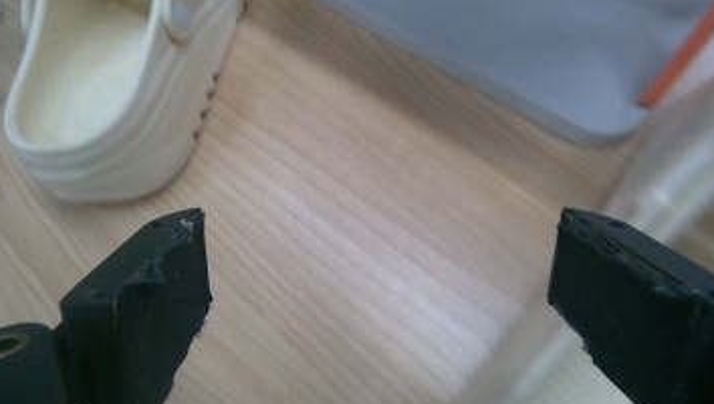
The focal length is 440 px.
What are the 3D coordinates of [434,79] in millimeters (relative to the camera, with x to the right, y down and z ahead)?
(47, -74, 267)

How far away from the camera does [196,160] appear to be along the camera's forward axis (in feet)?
0.831

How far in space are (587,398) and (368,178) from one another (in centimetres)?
13.8

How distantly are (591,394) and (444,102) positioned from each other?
164mm

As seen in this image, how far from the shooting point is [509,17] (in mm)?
280

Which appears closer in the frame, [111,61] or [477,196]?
[477,196]

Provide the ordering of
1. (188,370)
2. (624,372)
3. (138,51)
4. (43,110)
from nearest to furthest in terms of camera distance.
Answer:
(624,372) < (188,370) < (43,110) < (138,51)

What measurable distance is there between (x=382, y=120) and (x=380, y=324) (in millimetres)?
118

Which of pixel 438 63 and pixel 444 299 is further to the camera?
pixel 438 63

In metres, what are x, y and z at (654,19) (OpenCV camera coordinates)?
(0.177, -0.109, 0.267)

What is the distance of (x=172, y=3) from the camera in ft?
0.739

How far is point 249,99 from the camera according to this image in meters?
0.273

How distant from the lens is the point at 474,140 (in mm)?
243

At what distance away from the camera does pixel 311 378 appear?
0.189 metres

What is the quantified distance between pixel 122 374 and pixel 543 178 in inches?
8.40

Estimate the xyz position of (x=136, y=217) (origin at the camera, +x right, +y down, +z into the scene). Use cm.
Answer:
(-12.2, 0.8, 23.7)

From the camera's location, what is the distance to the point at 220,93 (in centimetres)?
27.8

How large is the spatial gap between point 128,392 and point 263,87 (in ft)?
0.780

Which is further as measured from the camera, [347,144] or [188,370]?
[347,144]

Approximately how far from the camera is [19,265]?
0.749ft

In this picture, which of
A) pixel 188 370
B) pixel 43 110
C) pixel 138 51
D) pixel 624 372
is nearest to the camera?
pixel 624 372

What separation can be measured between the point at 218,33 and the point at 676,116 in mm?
263

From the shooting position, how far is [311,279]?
21.1cm
